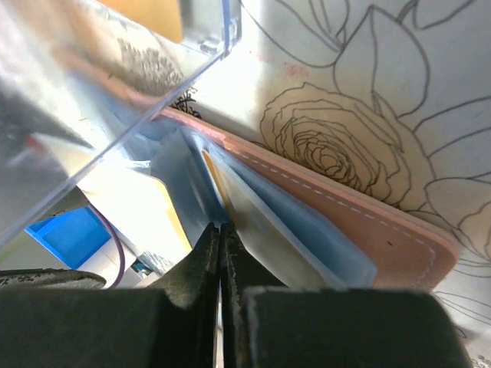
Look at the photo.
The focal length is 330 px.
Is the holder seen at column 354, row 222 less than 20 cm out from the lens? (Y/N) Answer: Y
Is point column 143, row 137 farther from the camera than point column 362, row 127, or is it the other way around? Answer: point column 143, row 137
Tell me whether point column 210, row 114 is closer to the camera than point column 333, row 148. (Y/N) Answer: N
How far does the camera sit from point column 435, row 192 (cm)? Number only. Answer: 6.3
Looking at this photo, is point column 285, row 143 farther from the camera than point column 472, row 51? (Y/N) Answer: Y
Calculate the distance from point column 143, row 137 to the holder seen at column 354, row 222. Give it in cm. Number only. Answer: 6.5
